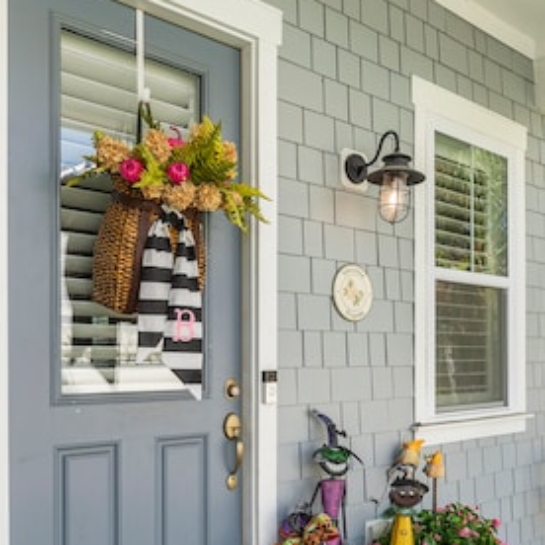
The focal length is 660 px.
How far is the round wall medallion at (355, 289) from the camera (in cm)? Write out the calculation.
Endpoints: (352, 263), (352, 322)
Physical size ~ 23.9 cm
Apparent size = 322 - 263 = 59 px
Distance from the camera = focal length * physical size / apparent size = 660 * 23.9 / 59 = 267.4 cm
